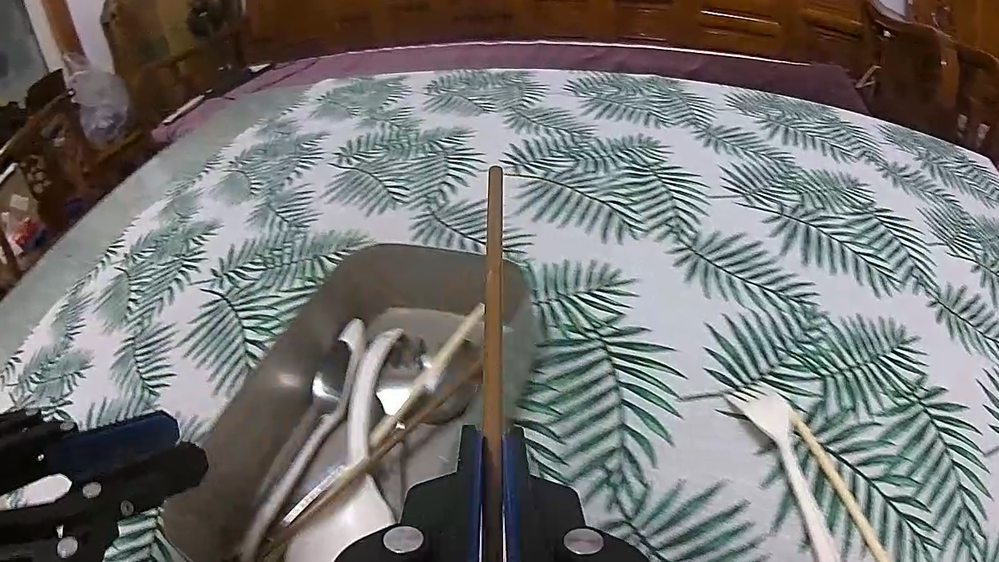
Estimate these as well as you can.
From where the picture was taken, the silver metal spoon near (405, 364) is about 0.28 m away.
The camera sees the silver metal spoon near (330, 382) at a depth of 0.27 m.
